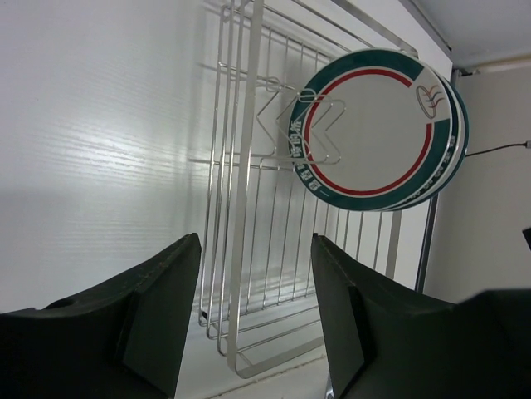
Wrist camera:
<question>left/right distance from the fingertips to the plate at pixel column 363, row 158
Use centimetres. No need to be exact.</question>
<answer>13cm right</answer>
<question>Report the depth value at the plate at pixel column 363, row 158. Use centimetres. No need to be exact.</question>
<answer>about 41cm</answer>
